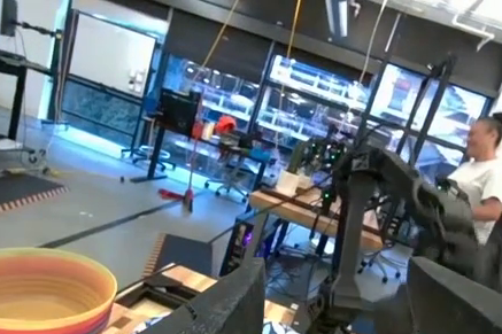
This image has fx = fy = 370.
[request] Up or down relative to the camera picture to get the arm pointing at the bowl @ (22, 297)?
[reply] That's a move down.
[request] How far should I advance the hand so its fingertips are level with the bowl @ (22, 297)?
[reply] 18.4cm or so.
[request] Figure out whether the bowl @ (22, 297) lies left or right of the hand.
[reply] Confirmed: left.
